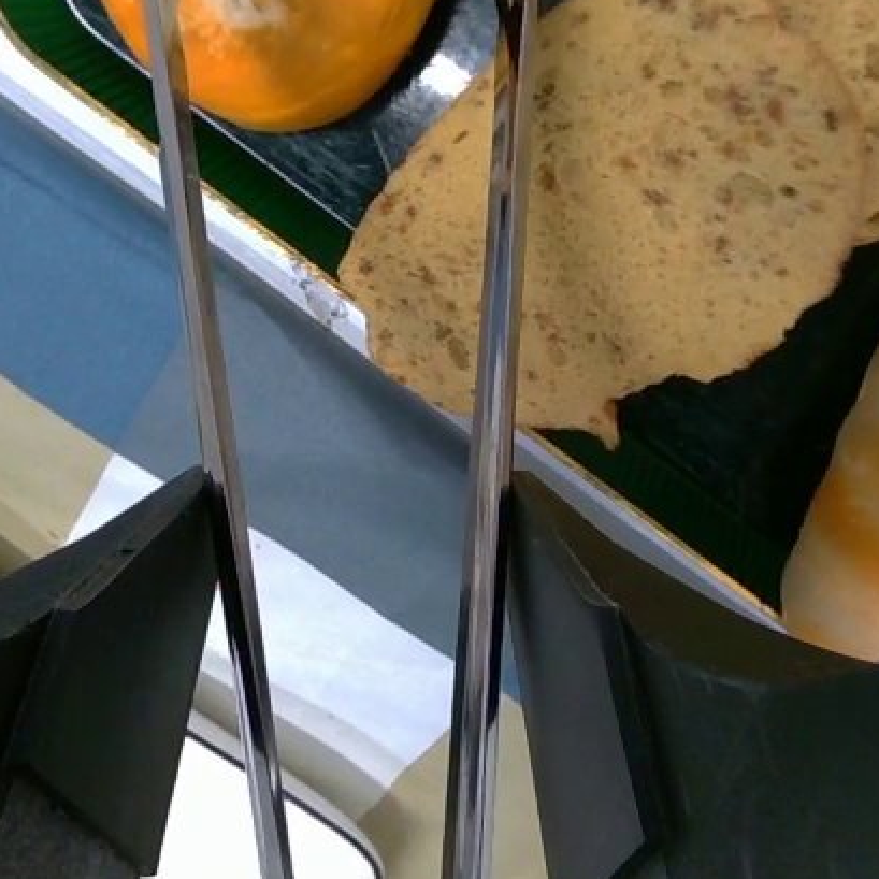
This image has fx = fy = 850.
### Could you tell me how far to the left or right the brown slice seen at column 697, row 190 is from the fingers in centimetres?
right: 6.5 cm

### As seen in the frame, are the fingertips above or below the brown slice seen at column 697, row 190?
below

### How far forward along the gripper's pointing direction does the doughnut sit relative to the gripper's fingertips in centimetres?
about 9.3 cm

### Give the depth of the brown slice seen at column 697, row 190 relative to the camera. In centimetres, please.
about 16.5 cm

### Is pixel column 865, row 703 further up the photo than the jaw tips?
no

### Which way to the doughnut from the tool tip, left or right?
left

